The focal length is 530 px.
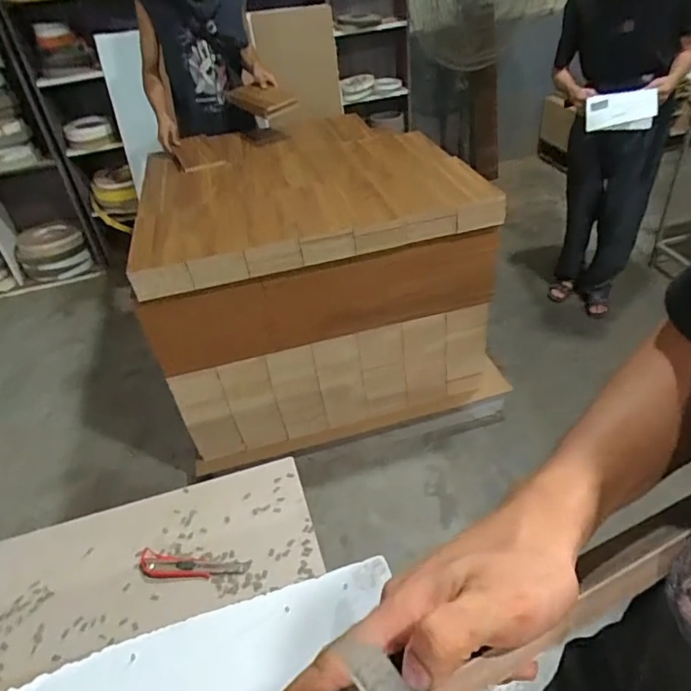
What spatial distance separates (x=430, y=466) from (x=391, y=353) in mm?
446

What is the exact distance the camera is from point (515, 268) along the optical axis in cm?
255.1

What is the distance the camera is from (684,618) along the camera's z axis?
268mm

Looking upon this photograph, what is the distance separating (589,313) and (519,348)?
1.735ft

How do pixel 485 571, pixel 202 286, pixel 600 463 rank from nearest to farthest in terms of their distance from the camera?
pixel 485 571 → pixel 600 463 → pixel 202 286

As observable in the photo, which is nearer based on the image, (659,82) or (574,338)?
(659,82)

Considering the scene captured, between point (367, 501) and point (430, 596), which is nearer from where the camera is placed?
point (430, 596)

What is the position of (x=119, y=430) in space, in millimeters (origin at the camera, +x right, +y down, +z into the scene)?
(-913, 345, 2145)

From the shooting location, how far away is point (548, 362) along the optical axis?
2345 millimetres

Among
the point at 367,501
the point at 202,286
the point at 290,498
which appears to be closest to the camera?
the point at 290,498

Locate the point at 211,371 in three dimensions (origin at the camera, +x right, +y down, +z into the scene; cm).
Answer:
(-40.0, 7.7, 158.5)

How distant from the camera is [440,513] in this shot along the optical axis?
173.3 cm

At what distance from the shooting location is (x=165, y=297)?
1.35 metres

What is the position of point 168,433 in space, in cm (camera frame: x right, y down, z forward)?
(-74.9, 37.2, 224.4)

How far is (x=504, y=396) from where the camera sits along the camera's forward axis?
205.5 centimetres

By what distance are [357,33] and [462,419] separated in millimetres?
1801

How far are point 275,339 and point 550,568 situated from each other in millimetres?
1341

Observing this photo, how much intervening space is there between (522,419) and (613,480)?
1827 millimetres

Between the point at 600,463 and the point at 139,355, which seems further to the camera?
the point at 139,355

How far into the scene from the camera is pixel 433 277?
1605 millimetres

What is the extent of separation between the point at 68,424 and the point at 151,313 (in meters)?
0.93

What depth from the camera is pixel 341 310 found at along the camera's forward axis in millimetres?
1564

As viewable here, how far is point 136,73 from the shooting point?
2.30 meters
